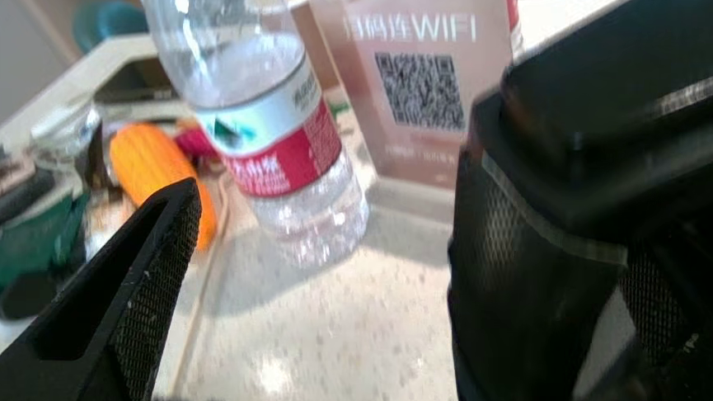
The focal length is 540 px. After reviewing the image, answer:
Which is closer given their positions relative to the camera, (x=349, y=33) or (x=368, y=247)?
(x=349, y=33)

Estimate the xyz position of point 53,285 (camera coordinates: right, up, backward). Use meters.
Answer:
(-0.209, -0.059, -0.363)

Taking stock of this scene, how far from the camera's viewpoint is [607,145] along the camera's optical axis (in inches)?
2.70

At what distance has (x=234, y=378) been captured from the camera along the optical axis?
0.279 meters

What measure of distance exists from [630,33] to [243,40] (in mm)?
182

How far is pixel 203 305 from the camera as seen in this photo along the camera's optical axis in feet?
1.063

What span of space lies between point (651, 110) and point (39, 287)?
1.272 ft

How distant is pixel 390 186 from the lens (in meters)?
0.342

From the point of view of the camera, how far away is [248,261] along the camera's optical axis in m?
0.339

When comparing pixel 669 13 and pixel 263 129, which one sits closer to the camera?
pixel 669 13

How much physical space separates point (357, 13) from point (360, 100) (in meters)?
0.054

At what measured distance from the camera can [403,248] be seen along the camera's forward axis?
30.8cm

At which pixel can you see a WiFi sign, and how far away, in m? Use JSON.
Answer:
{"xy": [416, 53], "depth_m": 0.257}

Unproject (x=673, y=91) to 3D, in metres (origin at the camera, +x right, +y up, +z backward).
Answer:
(0.042, 0.014, -0.070)

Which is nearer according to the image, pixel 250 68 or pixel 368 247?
pixel 250 68

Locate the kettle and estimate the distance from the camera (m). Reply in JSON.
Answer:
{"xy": [650, 192], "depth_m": 0.065}

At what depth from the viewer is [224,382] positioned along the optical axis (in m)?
0.279

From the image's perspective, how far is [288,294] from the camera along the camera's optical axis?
0.310m

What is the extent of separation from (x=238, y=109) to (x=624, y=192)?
20.0 cm
